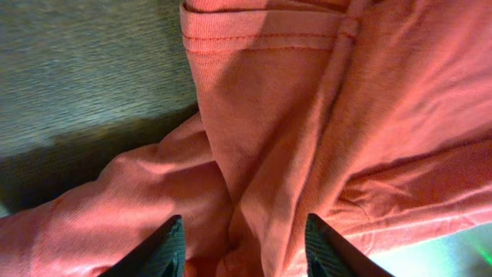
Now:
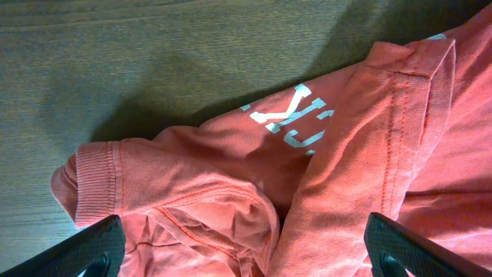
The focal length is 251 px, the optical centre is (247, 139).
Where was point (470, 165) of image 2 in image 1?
[480, 114]
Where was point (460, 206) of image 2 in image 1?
[468, 159]
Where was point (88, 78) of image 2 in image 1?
out of view
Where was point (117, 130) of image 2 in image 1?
[41, 170]
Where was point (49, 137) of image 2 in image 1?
out of view
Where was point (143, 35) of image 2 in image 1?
[19, 26]
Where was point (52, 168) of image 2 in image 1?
out of view
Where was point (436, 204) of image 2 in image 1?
[444, 162]
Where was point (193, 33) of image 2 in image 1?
[107, 10]
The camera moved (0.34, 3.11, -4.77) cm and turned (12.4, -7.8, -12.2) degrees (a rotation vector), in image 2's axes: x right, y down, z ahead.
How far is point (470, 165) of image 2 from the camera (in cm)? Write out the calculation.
Match in image 1: (480, 114)
Lens distortion: small
Corrected for the turn = (480, 114) rotated by (-12.4, 7.8, 12.2) degrees = (555, 232)
Shift in x = 555 − 470 = 85 px
Pixels from centre = 555 − 247 = 308 px
Depth = (focal length × move right − pixels from centre × move ahead) / shift = (251 × 0.34 − 308 × (-4.77)) / 85 = (85.34 − (-1469.16)) / 85 = 1554.5 / 85 = 18.3 cm
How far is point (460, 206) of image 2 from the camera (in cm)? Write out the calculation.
Match in image 1: (468, 159)
Lens distortion: small
Corrected for the turn = (468, 159) rotated by (-12.4, 7.8, 12.2) degrees = (539, 285)
Shift in x = 539 − 460 = 79 px
Pixels from centre = 539 − 247 = 292 px
Depth = (focal length × move right − pixels from centre × move ahead) / shift = (251 × 0.34 − 292 × (-4.77)) / 79 = (85.34 − (-1392.84)) / 79 = 1478.18 / 79 = 18.7 cm
